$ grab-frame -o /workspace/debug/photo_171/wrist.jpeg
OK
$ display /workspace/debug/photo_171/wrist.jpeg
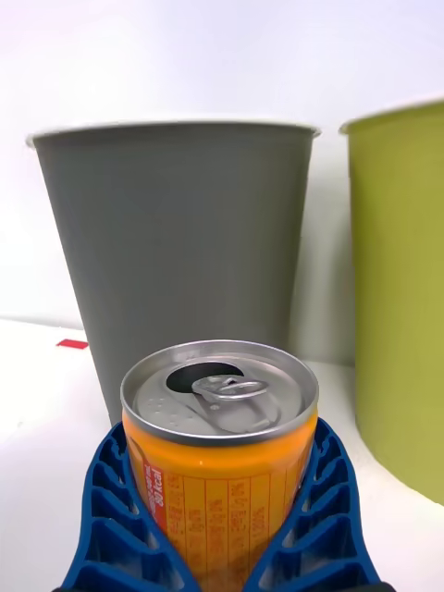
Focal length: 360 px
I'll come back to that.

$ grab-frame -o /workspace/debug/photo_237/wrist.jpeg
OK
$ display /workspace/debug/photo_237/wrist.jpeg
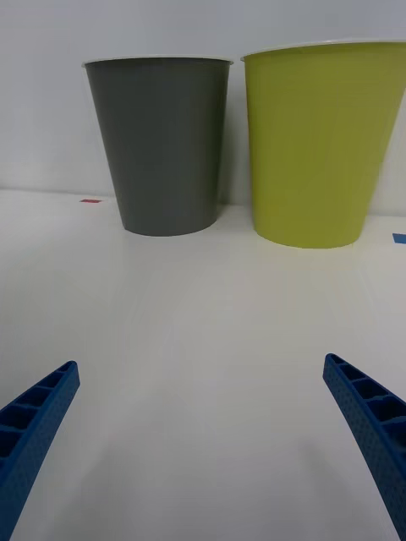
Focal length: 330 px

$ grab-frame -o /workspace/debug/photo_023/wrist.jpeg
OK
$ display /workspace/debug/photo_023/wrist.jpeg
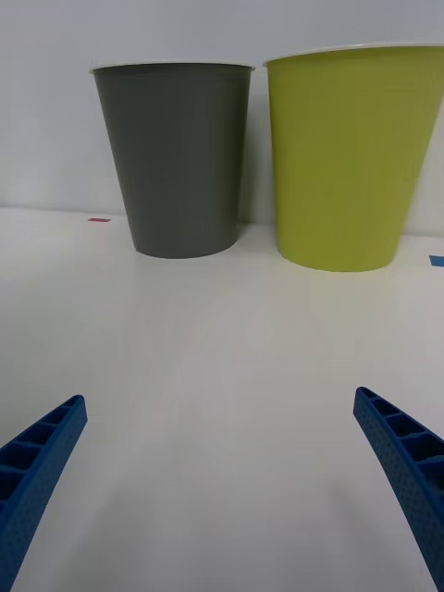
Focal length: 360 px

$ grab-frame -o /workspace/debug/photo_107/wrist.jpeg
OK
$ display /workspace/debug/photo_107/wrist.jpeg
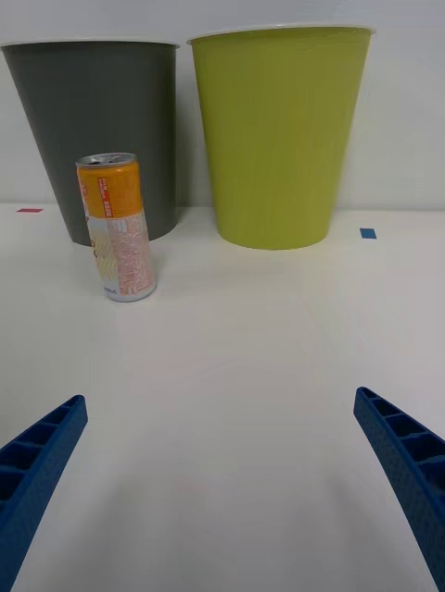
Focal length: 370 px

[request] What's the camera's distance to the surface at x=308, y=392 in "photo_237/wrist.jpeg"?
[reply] 23.1 cm
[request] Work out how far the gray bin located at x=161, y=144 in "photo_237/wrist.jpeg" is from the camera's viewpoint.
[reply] 43.2 cm
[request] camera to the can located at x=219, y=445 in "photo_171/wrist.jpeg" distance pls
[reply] 9.0 cm
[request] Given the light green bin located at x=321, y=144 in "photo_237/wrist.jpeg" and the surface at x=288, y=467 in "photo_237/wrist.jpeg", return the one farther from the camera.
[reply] The light green bin located at x=321, y=144 in "photo_237/wrist.jpeg"
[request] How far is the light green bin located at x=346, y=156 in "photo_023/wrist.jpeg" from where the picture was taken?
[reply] 37.9 cm
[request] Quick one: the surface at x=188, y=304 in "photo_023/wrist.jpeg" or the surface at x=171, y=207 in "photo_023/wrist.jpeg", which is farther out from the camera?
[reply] The surface at x=171, y=207 in "photo_023/wrist.jpeg"
